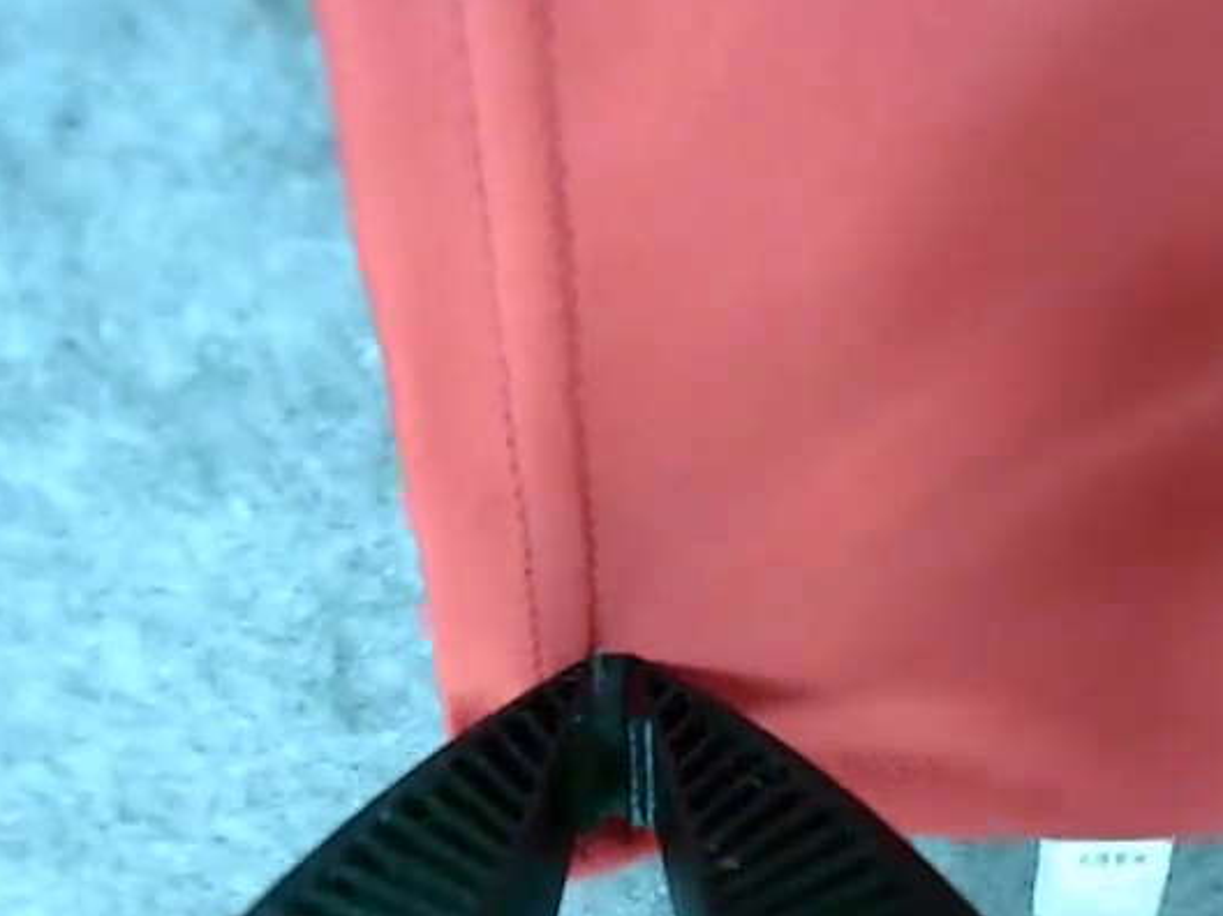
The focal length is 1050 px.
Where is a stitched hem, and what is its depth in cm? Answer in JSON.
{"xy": [530, 438], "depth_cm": 10.8}
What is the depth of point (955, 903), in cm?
8.7
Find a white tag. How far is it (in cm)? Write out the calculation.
Position in the image: (1099, 882)
Edges: (1034, 888), (1164, 888)
Apparent size = 1164 - 1034 = 130 px
True size ~ 1.8 cm
Distance from the camera = focal length * true size / apparent size = 1050 * 1.8 / 130 = 14.5 cm
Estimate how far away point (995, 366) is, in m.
0.105
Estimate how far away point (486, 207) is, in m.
0.095
